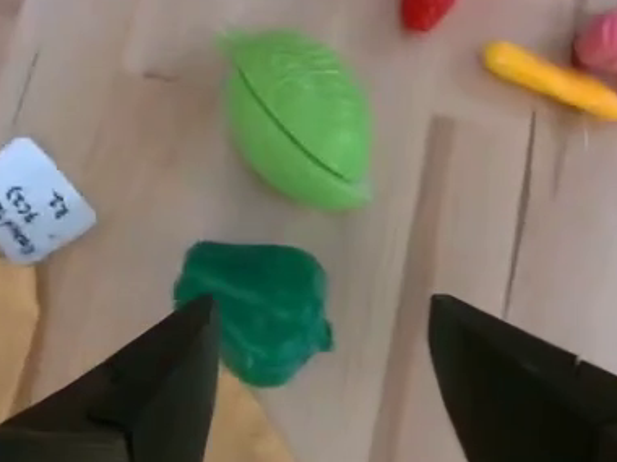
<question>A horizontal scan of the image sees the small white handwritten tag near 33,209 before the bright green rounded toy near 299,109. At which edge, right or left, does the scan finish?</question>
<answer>right</answer>
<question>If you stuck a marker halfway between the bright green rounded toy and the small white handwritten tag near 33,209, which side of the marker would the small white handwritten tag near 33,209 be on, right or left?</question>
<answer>left</answer>
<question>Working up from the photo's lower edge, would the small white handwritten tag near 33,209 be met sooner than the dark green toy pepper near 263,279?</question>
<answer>no</answer>
